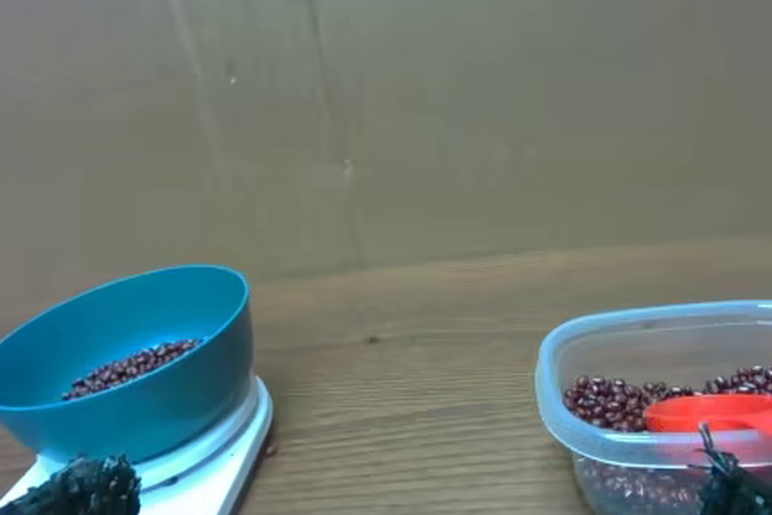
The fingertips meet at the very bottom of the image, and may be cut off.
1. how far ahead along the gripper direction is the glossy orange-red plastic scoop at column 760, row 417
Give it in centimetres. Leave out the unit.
13.4
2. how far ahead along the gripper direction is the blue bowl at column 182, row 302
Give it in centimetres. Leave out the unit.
32.6
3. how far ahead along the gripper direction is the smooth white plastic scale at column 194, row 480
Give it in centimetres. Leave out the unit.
19.1
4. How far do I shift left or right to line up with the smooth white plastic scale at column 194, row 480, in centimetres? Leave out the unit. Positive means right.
-13.7
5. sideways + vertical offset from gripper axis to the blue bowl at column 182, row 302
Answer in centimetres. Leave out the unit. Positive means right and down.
-18.7, 13.1
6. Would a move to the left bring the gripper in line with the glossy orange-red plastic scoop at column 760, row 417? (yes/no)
no
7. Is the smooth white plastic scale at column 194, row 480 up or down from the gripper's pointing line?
down
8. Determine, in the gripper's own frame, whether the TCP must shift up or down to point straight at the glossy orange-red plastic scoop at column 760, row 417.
down
